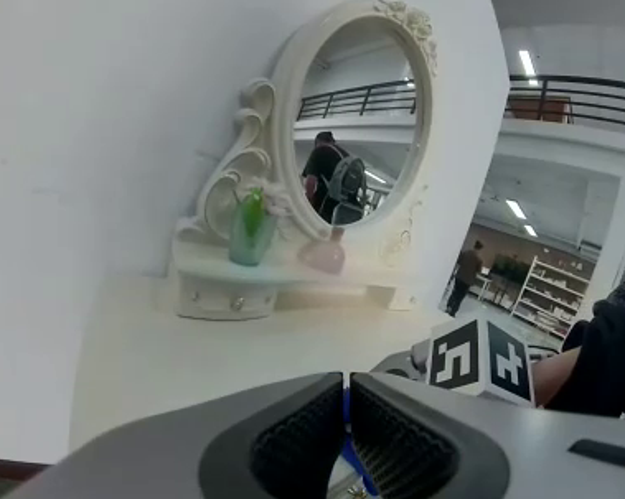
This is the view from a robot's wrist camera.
Need depth of the spot at (510, 284) from the camera. Answer in a sentence. I'd estimate 4.102 meters.
Which is the more faraway one, the spot at (233, 132) or the spot at (357, 107)? Tell me briefly. the spot at (357, 107)
Is the spot at (566, 88) or is the spot at (474, 157) the farther one from the camera? Tell me briefly. Probably the spot at (566, 88).
camera to the spot at (350, 53) distance pls
Answer in a sentence. The spot at (350, 53) sits about 0.509 meters away.
What's the camera's distance to the spot at (584, 312)? Answer in a sentence. I'd say 1.659 meters.
Estimate the true distance between the spot at (474, 157) and the spot at (510, 284). Answer in a sentence. My estimate is 4.701 meters.
Next, the distance between the spot at (566, 88) and the spot at (233, 132). Tell me briefly. Somewhere around 4.184 meters.
